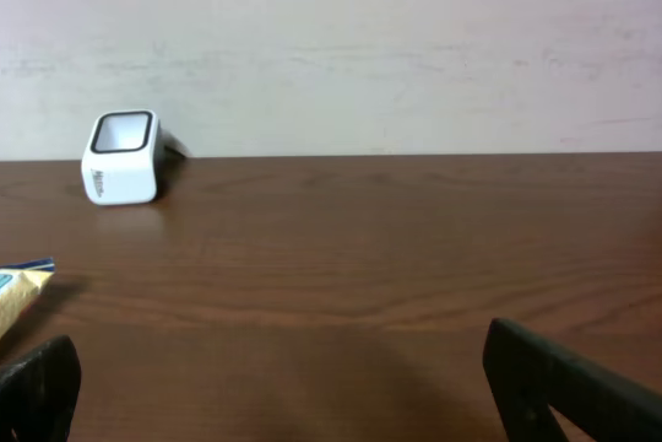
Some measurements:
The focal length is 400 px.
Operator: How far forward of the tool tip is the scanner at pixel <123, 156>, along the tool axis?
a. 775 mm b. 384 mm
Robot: b
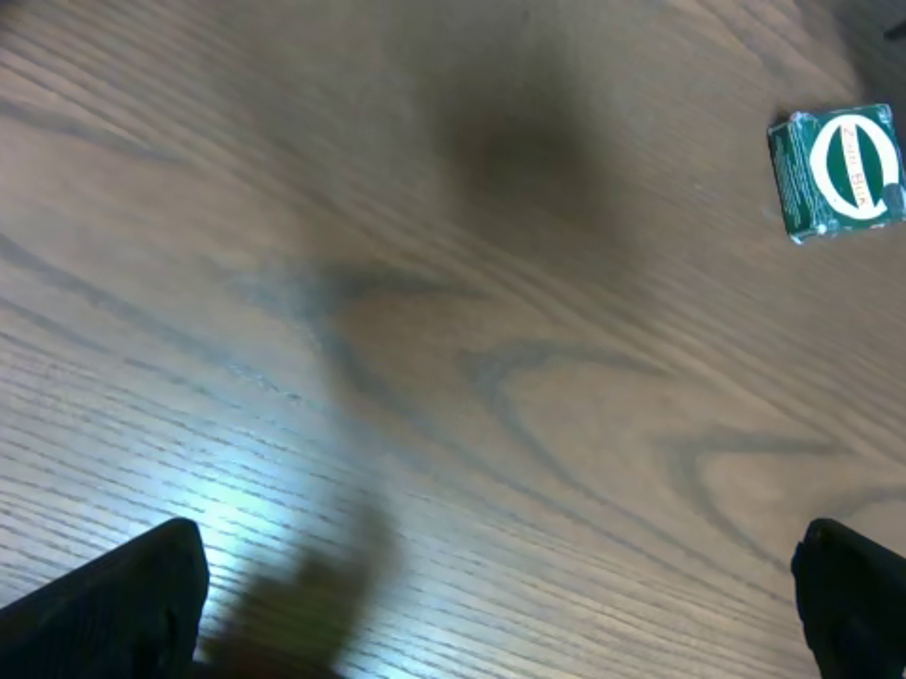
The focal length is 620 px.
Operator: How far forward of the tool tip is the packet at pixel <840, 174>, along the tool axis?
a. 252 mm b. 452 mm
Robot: a
